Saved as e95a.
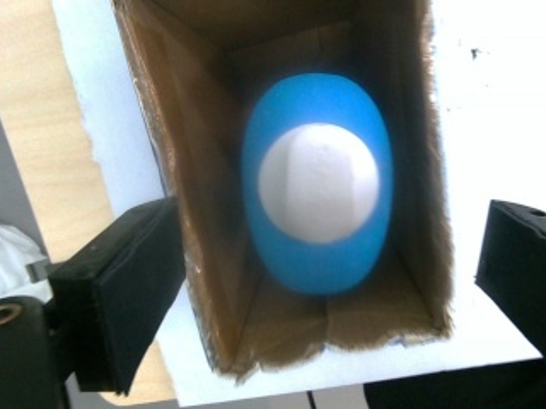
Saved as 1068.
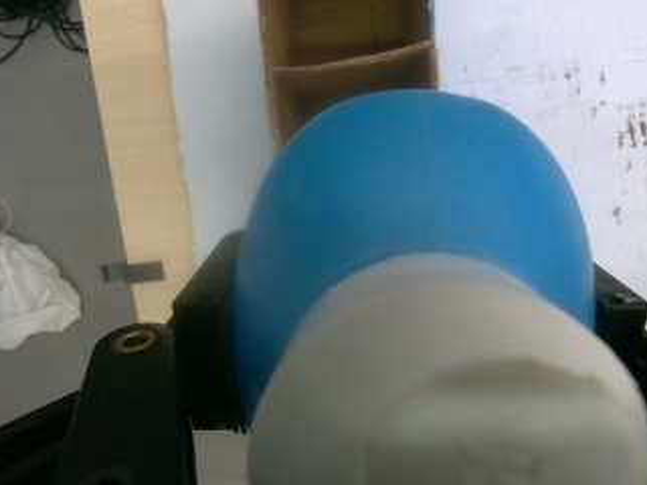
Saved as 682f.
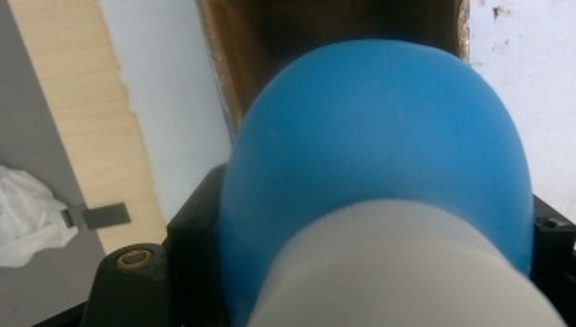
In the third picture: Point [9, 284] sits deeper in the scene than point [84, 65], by 87.5 centimetres.
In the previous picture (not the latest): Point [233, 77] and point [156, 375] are 40.0 centimetres apart.
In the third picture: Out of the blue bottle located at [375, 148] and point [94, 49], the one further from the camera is point [94, 49].
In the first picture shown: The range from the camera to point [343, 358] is 32.1 centimetres.
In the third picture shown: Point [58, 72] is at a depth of 35.1 centimetres.
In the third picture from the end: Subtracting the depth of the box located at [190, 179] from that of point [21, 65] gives 17.2 centimetres.
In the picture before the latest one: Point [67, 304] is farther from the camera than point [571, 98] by 81.3 centimetres.
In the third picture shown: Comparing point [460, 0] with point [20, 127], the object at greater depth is point [20, 127].
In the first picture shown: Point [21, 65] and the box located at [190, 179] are 26.9 centimetres apart.
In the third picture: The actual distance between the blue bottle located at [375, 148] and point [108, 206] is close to 36.1 centimetres.
